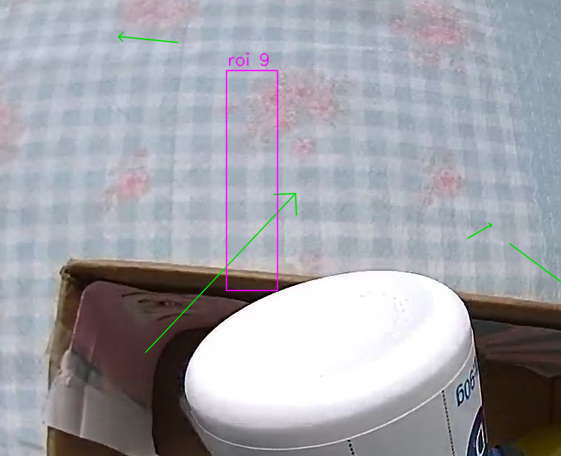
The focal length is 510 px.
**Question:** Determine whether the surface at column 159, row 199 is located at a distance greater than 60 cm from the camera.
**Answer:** No.

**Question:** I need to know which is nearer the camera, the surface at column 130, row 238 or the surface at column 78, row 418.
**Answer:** Looks like the surface at column 78, row 418.

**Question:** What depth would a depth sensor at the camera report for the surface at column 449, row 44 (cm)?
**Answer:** About 29.8 cm.

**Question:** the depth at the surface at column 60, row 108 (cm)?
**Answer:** That's 26.2 cm.

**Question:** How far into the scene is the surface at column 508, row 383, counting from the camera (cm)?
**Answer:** Depth: 23.8 cm.

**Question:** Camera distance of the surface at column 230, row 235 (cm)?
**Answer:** That's 25.1 cm.

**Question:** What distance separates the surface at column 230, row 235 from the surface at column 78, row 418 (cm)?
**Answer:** Estimated: 12.9 cm.

